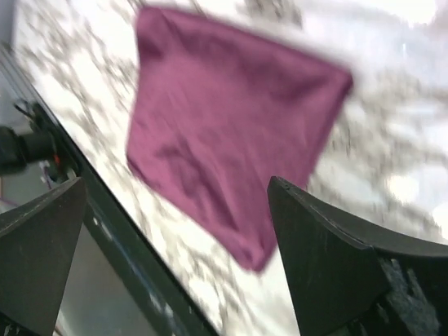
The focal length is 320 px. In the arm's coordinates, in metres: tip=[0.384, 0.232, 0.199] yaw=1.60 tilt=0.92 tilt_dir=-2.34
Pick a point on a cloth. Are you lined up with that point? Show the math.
Cloth: at (237, 108)
Spot straight below the gripper: (321, 123)
Gap right in the image ≈ -0.089 m
Gap up in the image ≈ 0.004 m
Image right, in the arm's axes = (cos(yaw), sin(yaw)) = (cos(1.60), sin(1.60)) = (-0.029, 1.000)
Image up, in the arm's axes = (-sin(yaw), cos(yaw)) = (-1.000, -0.029)
Move = gap right × image right + gap up × image up = -0.089 × (-0.029, 1.000) + 0.004 × (-1.000, -0.029) = (-0.001, -0.089) m
New position = tip + move = (0.384, 0.232) + (-0.001, -0.089) = (0.383, 0.143) m
Distance to move = √((-0.001)² + (-0.089)²) = 0.089 m
Lined up (within 0.02 m)? 0.089 ≥ 0.02, so no
